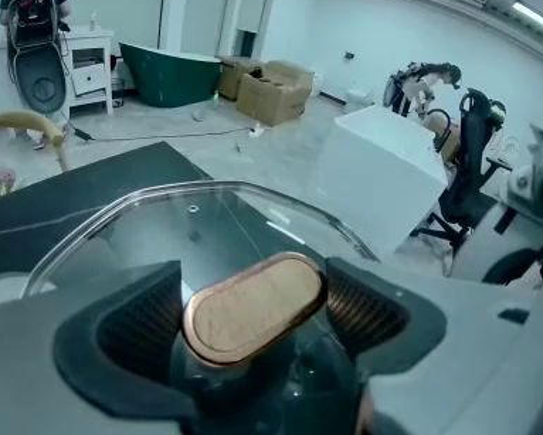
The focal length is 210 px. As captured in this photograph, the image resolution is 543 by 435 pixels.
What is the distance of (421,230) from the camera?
5.344 feet

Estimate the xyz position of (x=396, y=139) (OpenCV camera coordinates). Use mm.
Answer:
(859, -486, 1276)

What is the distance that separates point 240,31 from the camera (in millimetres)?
2772

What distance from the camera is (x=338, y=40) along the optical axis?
3410 millimetres

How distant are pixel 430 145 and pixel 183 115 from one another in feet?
7.688

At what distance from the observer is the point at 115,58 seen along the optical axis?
153.6 cm

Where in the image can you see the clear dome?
[177,224]

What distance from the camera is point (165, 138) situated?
1.591 metres

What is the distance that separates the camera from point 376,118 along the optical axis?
5.071 ft

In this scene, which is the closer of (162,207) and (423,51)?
(162,207)

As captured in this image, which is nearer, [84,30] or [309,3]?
[84,30]

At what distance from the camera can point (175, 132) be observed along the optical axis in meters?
1.683

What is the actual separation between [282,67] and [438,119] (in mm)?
2679

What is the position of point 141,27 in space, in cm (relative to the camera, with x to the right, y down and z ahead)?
(-154.5, -212.8, 156.9)

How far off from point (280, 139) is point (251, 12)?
8.489ft

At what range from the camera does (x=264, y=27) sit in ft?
9.014

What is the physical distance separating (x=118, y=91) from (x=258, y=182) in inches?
72.69

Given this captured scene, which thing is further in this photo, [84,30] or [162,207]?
[84,30]
